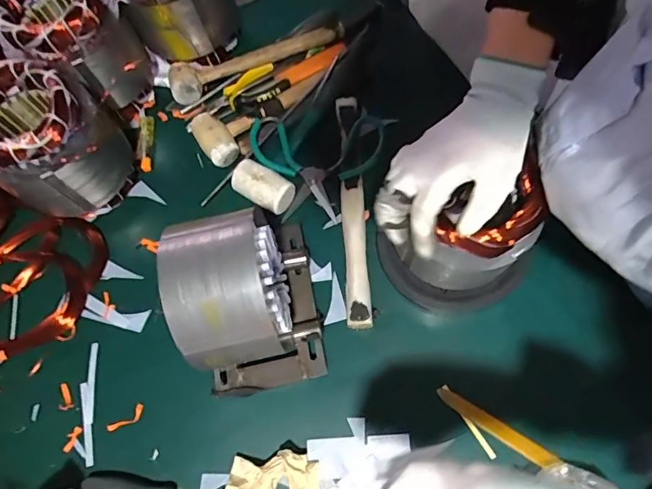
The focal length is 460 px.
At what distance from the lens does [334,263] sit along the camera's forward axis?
617mm

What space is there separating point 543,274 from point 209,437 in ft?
1.513

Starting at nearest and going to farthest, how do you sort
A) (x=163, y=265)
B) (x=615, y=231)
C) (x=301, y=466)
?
(x=615, y=231) < (x=163, y=265) < (x=301, y=466)

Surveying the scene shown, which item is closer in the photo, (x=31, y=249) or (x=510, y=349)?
(x=510, y=349)

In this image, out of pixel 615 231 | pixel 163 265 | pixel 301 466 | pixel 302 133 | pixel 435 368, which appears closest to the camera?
pixel 615 231

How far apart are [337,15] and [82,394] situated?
64.6 cm

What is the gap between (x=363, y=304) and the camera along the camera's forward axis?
555mm

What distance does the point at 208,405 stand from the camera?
0.564 meters

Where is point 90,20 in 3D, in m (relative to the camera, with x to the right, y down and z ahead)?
(-0.291, -0.277, 0.620)

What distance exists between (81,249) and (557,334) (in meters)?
0.651

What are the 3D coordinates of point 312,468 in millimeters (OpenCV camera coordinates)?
(-14, 258, 510)

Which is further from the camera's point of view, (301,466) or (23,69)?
(23,69)

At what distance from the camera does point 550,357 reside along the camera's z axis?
0.549 metres

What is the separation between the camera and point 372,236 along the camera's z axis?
0.613 meters

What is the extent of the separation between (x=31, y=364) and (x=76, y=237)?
18.0 cm

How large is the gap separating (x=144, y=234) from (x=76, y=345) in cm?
17.3

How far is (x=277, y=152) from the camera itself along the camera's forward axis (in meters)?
0.655

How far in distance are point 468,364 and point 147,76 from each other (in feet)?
2.059

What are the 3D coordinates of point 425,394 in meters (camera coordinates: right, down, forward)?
(0.123, 0.186, 0.546)

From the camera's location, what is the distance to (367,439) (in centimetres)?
52.5

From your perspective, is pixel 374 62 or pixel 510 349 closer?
pixel 510 349

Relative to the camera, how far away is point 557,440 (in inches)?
19.91

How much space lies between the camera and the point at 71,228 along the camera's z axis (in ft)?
2.223
